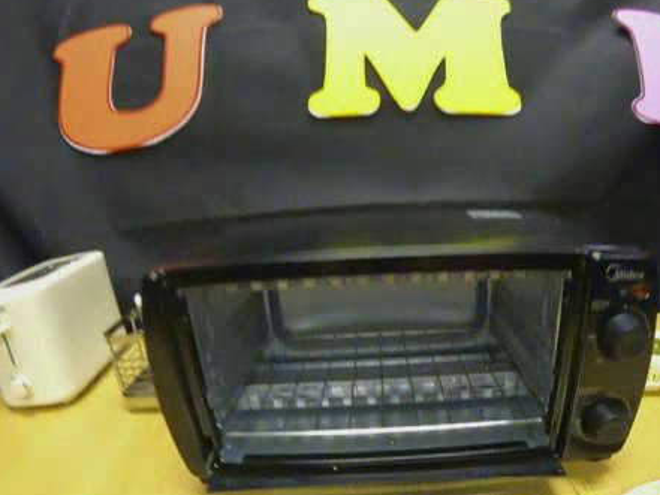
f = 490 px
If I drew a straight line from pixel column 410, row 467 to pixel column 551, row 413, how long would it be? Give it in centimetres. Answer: About 11.0 cm apart.
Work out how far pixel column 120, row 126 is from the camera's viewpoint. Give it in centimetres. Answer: Pixel column 120, row 126 sits about 74.1 cm away.
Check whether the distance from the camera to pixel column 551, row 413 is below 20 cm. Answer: No
